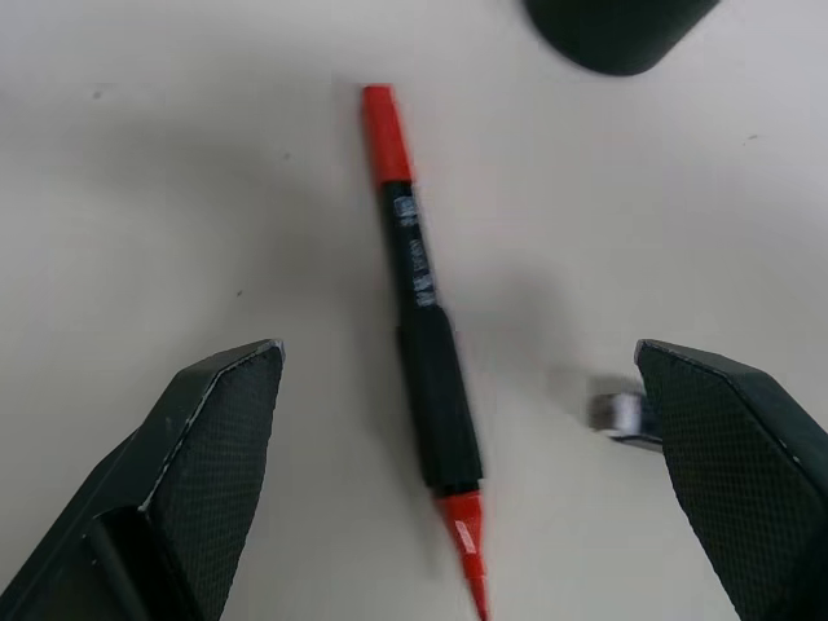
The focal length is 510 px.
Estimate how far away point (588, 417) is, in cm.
14.2
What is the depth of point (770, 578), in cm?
6.4
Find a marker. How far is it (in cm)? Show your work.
Pixel: (446, 440)
Edges: (401, 358), (454, 348)
Size in pixels = √((454 - 401)² + (358 - 348)²) = 54 px
True size ≈ 1.4 cm
Distance from the camera = focal length × true size / size in pixels = 510 × 1.4 / 54 = 13.2 cm
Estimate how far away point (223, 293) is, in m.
0.13
